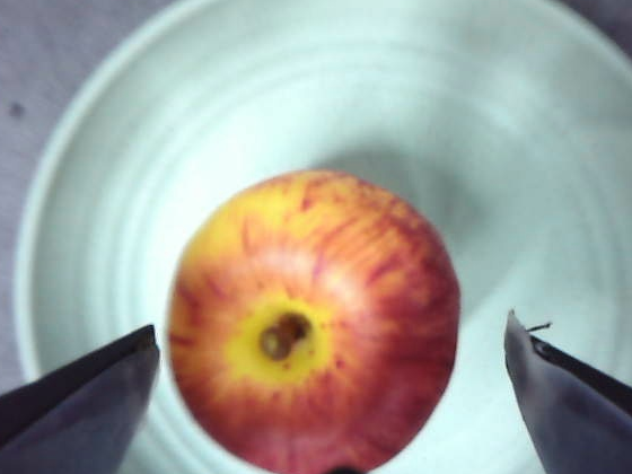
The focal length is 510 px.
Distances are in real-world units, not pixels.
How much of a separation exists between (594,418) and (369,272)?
51mm

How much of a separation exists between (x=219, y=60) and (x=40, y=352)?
10.6cm

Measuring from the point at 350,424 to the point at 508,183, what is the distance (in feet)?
0.313

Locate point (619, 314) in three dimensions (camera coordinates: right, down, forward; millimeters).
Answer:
(97, 25, 160)

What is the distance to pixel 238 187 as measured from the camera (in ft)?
0.554

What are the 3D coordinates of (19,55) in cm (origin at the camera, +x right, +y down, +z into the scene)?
(-9.9, -6.1, 17.5)

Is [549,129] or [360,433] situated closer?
[360,433]

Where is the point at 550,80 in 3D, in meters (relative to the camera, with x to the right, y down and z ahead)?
(0.071, -0.048, 0.153)

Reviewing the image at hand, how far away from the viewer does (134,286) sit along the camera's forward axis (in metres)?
0.171

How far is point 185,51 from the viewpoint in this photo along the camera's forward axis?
0.150 m

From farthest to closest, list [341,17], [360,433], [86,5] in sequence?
1. [86,5]
2. [341,17]
3. [360,433]

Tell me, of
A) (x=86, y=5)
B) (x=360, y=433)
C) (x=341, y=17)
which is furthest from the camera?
(x=86, y=5)

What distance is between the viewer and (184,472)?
0.582 ft

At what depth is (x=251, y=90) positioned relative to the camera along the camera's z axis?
0.161m

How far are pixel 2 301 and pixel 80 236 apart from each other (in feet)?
0.168

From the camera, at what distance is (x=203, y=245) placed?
0.362 feet

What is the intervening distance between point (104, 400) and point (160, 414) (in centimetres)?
7.8

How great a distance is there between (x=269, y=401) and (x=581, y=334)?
0.109 metres

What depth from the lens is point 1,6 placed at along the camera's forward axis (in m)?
0.174

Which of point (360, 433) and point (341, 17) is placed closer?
point (360, 433)

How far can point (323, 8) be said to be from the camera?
146mm

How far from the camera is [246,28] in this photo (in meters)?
0.149
